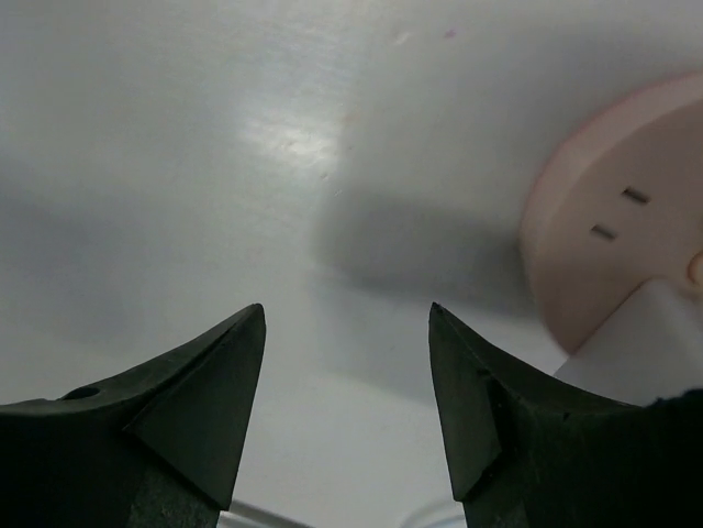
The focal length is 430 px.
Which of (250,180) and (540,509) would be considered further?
(250,180)

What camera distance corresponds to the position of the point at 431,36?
134 millimetres

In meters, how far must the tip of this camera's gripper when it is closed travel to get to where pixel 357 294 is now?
0.034

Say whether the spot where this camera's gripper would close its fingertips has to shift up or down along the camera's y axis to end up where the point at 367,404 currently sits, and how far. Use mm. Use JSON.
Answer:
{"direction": "down", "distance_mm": 51}

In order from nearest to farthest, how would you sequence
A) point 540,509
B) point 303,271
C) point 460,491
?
point 540,509 < point 460,491 < point 303,271

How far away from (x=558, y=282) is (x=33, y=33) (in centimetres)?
20.3

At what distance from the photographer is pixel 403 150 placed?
152mm

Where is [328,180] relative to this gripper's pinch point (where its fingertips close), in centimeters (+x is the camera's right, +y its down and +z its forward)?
(-0.6, -4.9, 1.3)

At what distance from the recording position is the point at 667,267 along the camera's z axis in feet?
0.412

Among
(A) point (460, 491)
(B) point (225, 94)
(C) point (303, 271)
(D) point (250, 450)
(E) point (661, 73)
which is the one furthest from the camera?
(D) point (250, 450)

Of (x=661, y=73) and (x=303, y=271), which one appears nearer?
(x=661, y=73)

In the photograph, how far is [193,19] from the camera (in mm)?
144

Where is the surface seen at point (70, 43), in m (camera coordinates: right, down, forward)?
(-0.105, -0.079, 0.155)

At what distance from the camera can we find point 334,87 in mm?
146

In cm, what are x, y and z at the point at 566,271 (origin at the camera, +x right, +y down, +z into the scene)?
(6.3, 0.3, 13.2)

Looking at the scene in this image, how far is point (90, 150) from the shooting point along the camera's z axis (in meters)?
0.174

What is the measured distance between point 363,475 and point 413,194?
16.5 cm

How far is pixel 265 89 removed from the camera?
150 millimetres

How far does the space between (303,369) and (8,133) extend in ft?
0.530

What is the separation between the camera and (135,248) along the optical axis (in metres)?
0.193

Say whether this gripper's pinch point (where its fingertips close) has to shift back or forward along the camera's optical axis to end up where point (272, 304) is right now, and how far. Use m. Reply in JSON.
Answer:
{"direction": "forward", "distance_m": 0.044}

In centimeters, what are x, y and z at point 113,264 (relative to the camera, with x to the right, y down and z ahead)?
(-11.5, 0.1, 20.0)

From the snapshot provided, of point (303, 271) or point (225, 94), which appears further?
point (303, 271)

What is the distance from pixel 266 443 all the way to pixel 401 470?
76mm

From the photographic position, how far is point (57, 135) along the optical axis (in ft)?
0.570

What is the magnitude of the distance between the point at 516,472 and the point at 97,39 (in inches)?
7.25

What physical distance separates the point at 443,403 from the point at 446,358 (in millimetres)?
15
